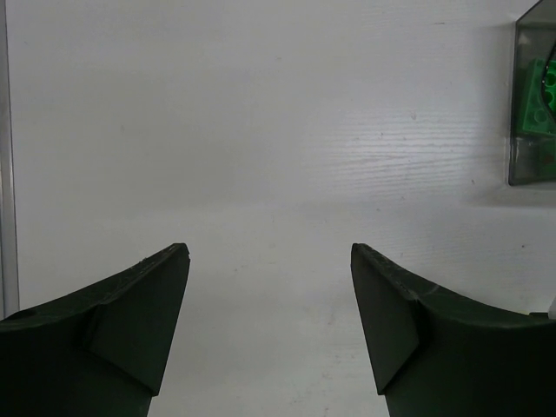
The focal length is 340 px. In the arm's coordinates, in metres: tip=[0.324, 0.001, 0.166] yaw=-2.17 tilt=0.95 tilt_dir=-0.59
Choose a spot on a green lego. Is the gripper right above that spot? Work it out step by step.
Green lego: at (535, 95)
Spot straight below the gripper: (276, 242)
Offset right in the picture ≈ 0.229 m
Offset up in the picture ≈ 0.126 m
Picture right, in the arm's axes = (cos(yaw), sin(yaw)) = (cos(-2.17), sin(-2.17)) = (-0.564, -0.826)
Picture up, in the arm's axes = (-sin(yaw), cos(yaw)) = (0.826, -0.564)
Move = offset right × picture right + offset up × picture up = 0.229 × (-0.564, -0.826) + 0.126 × (0.826, -0.564) = (-0.025, -0.260) m
Goal = tip + move = (0.324, 0.001) + (-0.025, -0.260) = (0.299, -0.259) m
Length of the move = √((-0.025)² + (-0.260)²) = 0.261 m
Lined up (within 0.02 m)? 0.261 ≥ 0.02, so no
